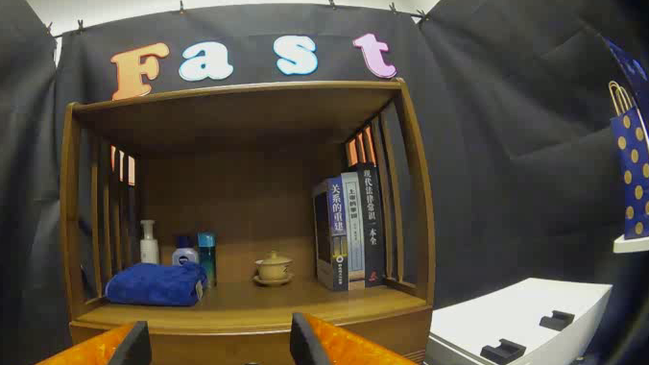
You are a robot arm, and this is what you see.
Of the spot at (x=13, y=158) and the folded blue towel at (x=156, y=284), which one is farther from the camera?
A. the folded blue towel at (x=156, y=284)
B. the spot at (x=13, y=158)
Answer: B.
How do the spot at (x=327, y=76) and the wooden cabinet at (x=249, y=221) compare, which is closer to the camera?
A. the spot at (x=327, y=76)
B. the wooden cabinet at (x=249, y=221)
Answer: B.
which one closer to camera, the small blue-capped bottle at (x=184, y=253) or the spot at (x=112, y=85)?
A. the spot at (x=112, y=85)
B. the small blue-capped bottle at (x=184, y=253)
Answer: B.
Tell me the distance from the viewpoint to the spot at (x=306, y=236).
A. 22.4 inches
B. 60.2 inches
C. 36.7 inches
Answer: C.
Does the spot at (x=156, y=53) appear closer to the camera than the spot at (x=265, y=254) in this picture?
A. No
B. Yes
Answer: A.
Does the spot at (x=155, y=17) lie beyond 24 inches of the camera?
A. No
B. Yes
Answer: B.
